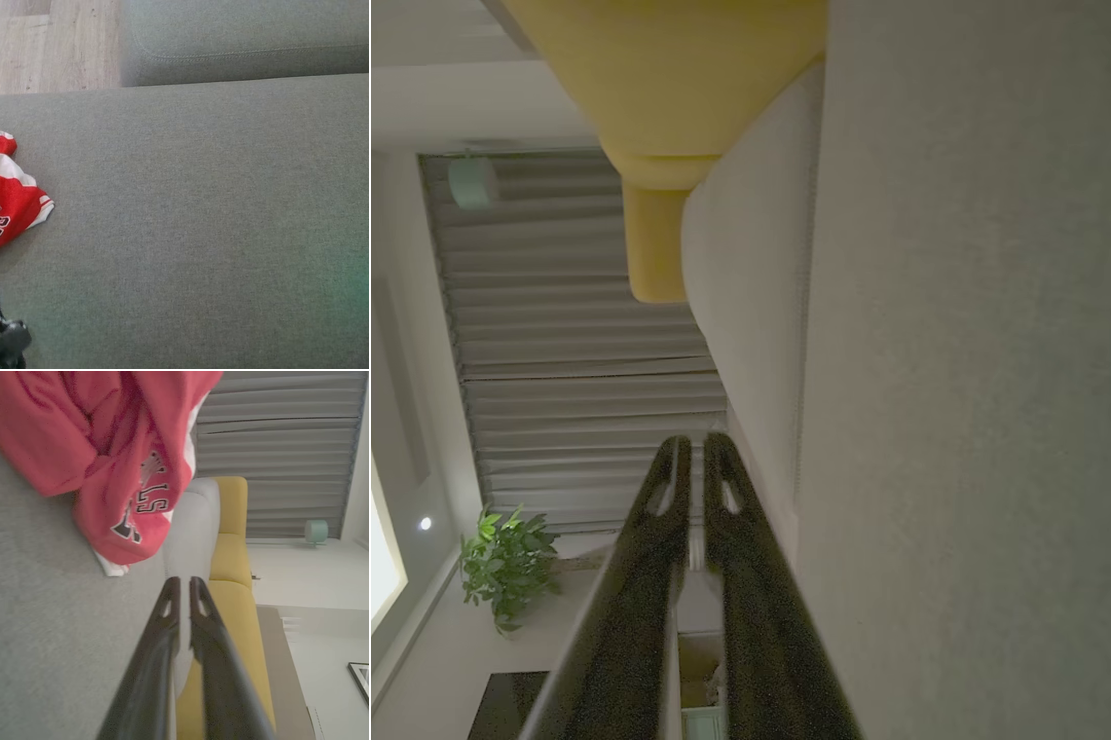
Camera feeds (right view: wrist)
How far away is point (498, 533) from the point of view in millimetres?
3367

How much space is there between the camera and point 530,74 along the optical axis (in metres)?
1.756

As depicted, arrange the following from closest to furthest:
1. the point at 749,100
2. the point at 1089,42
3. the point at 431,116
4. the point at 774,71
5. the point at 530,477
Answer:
the point at 1089,42 → the point at 774,71 → the point at 749,100 → the point at 431,116 → the point at 530,477

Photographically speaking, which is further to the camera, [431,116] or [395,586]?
[395,586]

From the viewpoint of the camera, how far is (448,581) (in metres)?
3.574

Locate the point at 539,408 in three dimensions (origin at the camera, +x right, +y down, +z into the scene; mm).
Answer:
(-1612, 307, 3920)

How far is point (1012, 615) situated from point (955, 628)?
35mm

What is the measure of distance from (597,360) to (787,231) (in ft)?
11.475

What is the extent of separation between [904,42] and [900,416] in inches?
6.42

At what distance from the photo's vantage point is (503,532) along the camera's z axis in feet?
11.119

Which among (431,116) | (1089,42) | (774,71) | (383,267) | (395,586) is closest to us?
(1089,42)

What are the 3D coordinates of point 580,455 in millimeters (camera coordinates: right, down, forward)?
(-1339, 713, 4068)

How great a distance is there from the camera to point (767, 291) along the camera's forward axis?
0.653 meters

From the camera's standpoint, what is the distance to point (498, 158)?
11.300ft

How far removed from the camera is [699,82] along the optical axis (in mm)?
720

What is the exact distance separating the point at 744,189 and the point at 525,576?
3316 mm

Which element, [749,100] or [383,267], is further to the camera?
[383,267]

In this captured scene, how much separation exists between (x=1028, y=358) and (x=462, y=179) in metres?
3.399

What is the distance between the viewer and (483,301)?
366.0 centimetres

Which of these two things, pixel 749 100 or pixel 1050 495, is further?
pixel 749 100

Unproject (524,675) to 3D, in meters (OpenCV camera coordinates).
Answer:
(-1.269, 1.793, 2.711)

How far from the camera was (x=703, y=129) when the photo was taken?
1082 millimetres

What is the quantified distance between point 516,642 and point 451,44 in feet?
10.519
